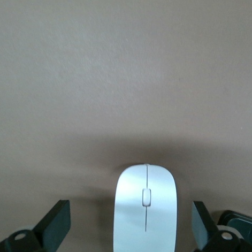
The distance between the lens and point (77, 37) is 7.8 inches.
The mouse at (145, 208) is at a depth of 7.5 inches.
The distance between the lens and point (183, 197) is 8.4 inches.
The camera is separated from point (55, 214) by 5.2 inches.
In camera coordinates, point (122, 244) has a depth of 7.5 inches.
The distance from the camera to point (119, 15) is 7.7 inches.
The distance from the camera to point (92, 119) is 8.1 inches.
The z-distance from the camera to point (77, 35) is 7.8 inches.
